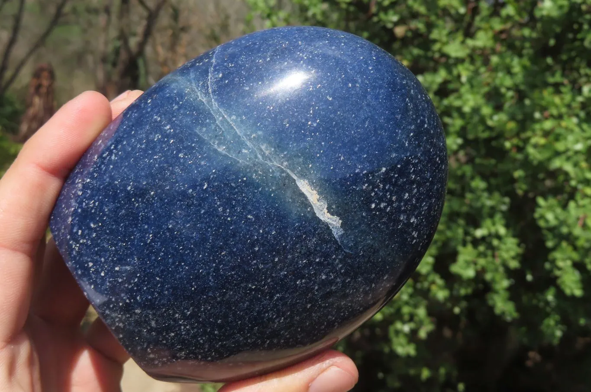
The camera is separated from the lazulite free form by 21.8cm.
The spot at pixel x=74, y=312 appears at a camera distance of 27.7cm.
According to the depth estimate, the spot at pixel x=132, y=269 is 22.0cm from the camera.
